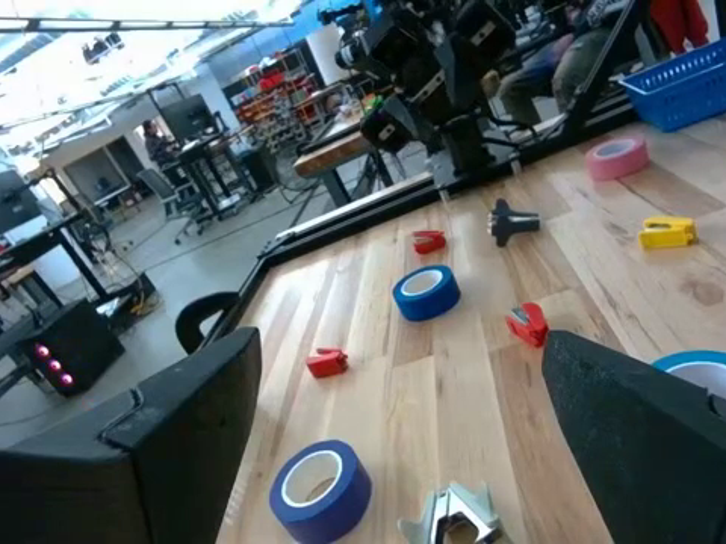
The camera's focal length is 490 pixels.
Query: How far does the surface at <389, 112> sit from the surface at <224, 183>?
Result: 510.3 cm
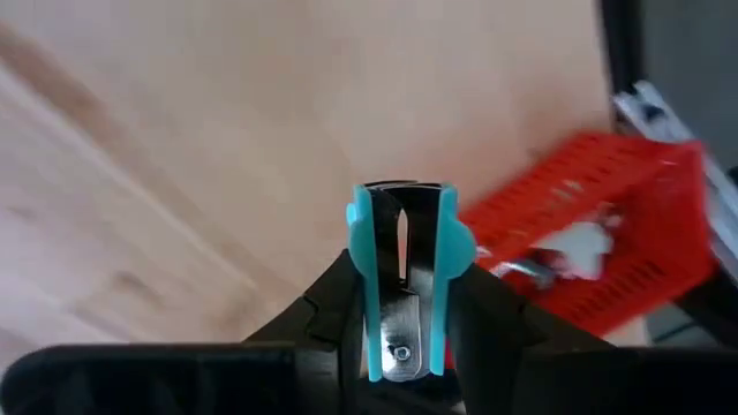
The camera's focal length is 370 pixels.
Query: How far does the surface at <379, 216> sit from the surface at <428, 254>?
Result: 1.5 cm
